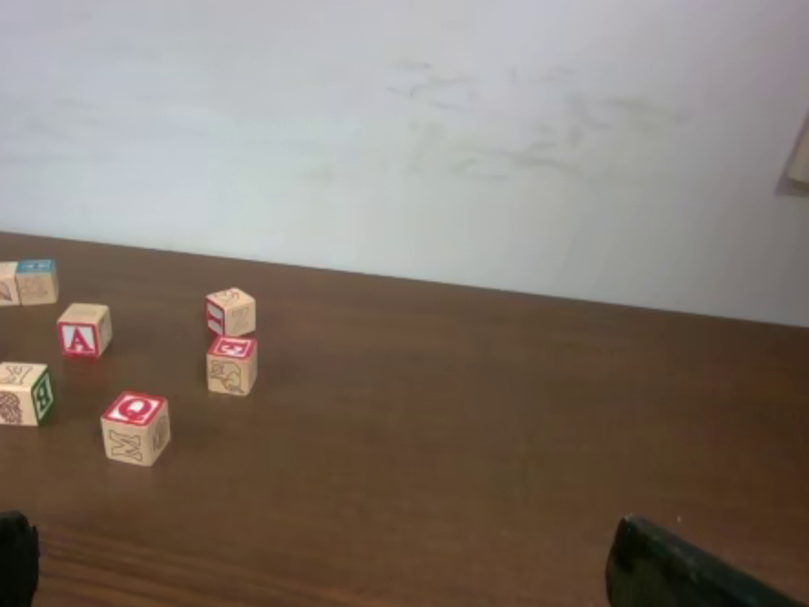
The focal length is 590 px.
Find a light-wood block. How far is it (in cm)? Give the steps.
Position in the image: (136, 419)
Edge pixels: (135, 394), (135, 463)
Apparent span = 463 − 394 = 69 px
True span ≈ 4.1 cm
Depth = focal length × true span ÷ apparent span = 590 × 4.1 ÷ 69 = 35.1 cm
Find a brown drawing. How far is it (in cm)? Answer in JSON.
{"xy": [6, 399], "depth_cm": 37.2}
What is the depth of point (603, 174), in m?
0.563
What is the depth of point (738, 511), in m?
0.359
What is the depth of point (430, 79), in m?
0.547
